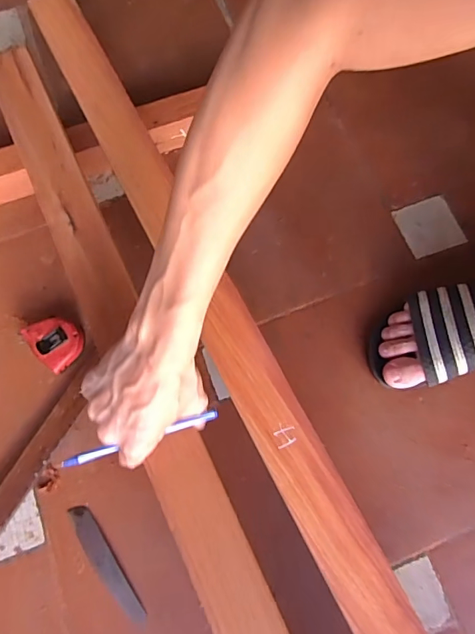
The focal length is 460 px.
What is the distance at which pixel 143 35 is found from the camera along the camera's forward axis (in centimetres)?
70.7

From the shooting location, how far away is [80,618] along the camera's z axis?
48.4 centimetres

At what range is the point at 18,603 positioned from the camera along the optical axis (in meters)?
0.485

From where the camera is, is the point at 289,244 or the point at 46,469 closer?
the point at 46,469

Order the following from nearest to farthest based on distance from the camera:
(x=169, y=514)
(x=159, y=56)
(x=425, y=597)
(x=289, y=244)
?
(x=169, y=514), (x=425, y=597), (x=289, y=244), (x=159, y=56)

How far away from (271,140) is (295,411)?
256 mm

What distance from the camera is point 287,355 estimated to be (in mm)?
549

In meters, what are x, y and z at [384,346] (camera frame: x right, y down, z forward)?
(0.172, 0.035, 0.542)

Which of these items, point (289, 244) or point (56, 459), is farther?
point (289, 244)

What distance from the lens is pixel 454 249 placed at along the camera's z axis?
0.598 meters

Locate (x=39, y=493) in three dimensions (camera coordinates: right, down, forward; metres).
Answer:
(-0.220, 0.197, 0.515)

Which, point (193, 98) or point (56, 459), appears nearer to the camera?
point (56, 459)

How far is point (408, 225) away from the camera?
0.613 meters

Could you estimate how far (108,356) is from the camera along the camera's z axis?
0.383 metres

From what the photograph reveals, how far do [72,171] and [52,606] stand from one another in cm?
46.9

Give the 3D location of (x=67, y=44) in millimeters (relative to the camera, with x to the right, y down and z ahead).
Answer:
(-206, -330, 561)

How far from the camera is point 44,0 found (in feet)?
1.889

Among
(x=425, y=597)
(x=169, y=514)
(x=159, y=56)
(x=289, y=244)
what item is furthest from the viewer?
(x=159, y=56)

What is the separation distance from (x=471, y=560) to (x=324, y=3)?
0.534 meters

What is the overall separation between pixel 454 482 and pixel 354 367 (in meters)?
0.165

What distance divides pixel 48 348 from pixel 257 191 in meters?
0.347

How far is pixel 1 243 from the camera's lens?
0.602 metres

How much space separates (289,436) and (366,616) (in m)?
0.158
